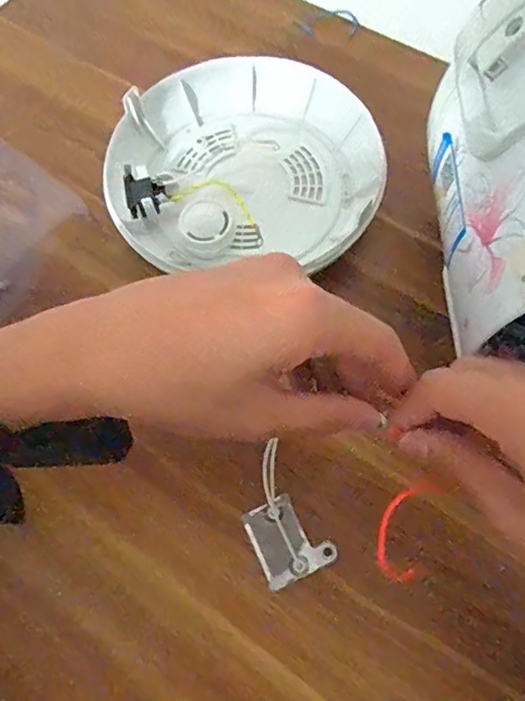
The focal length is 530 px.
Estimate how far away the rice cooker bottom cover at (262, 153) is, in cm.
41.3
